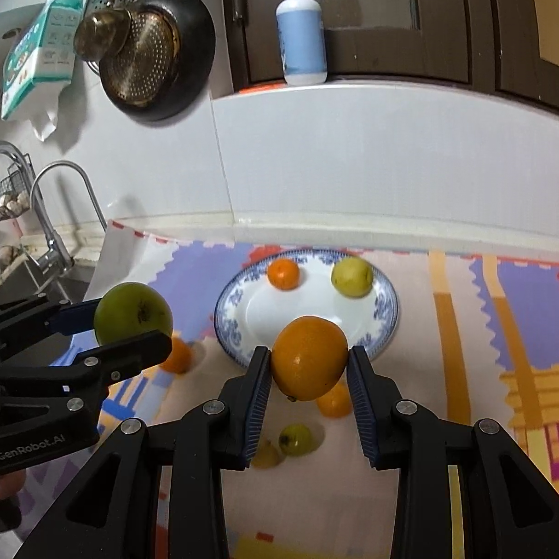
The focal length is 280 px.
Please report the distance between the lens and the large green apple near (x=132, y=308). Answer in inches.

5 inches

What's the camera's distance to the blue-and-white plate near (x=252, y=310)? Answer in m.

0.34 meters

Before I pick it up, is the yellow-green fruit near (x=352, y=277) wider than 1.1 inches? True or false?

True

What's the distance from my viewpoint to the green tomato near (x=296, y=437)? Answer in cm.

19 centimeters

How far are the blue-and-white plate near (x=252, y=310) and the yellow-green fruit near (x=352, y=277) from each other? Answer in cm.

12 centimeters

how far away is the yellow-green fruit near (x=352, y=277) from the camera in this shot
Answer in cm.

32 centimeters

